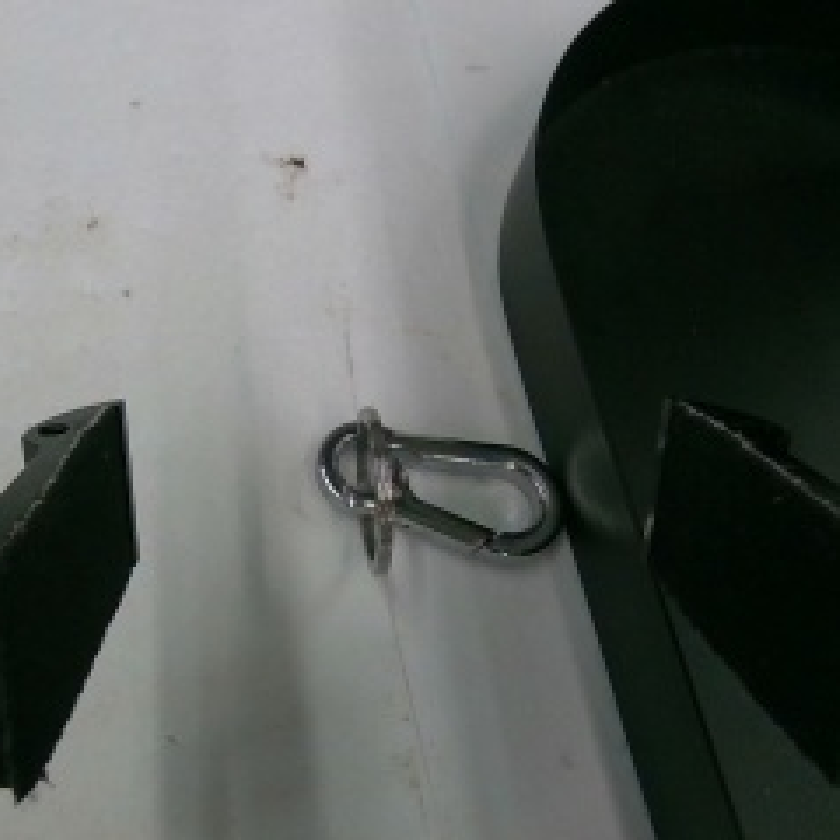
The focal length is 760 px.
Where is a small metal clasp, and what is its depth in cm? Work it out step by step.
Pixel: (379, 498)
Endpoints: (332, 496), (544, 470)
Size in the image = √((544 − 332)² + (496 − 470)²) = 214 px
True size ≈ 4.3 cm
Distance from the camera = focal length × true size / size in the image = 760 × 4.3 / 214 = 15.3 cm
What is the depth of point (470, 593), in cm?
14.5
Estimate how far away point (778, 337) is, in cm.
16.8
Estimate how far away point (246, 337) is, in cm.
16.5
